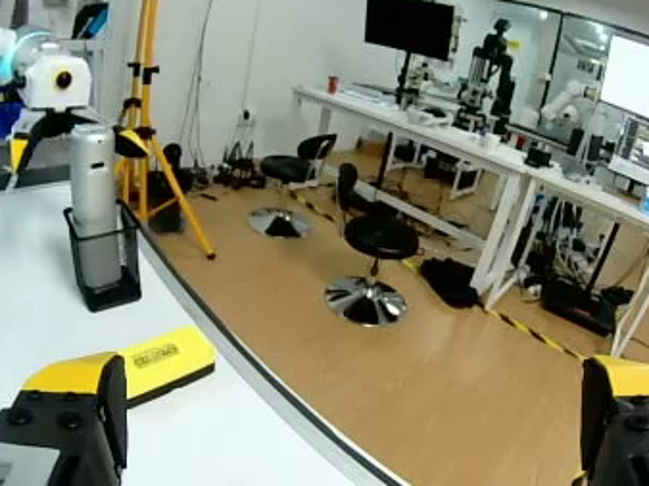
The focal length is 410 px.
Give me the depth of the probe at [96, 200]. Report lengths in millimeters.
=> 381 mm.
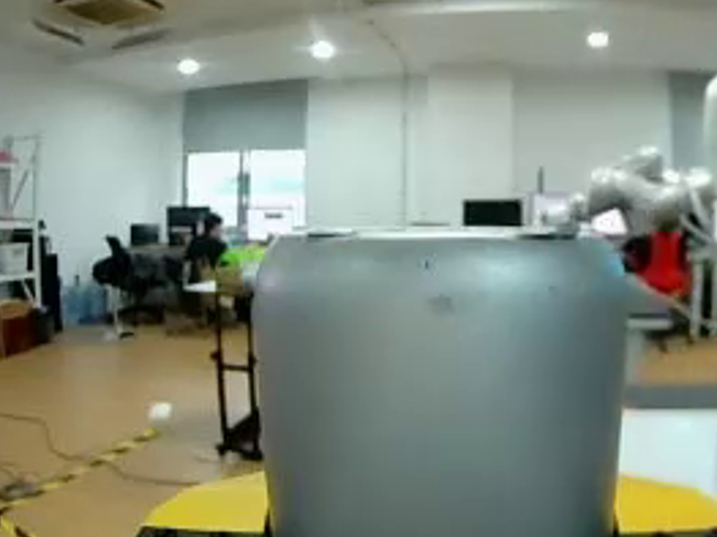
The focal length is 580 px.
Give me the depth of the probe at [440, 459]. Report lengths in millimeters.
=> 67 mm.
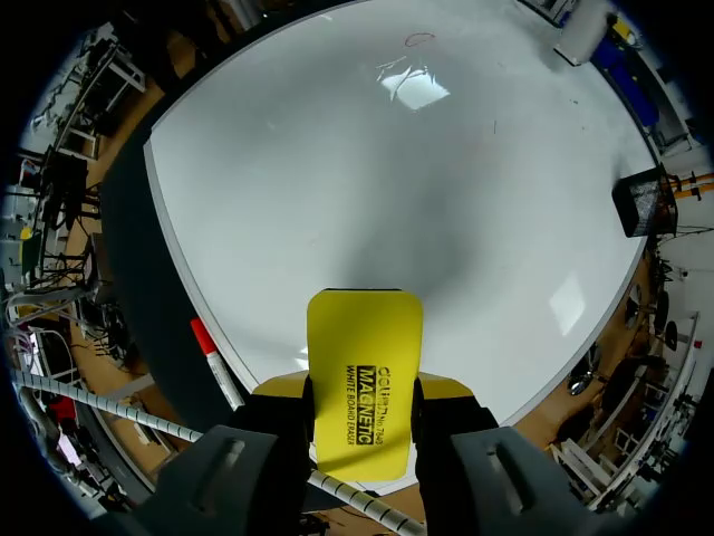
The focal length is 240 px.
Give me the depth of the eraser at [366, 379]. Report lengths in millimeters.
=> 87 mm.
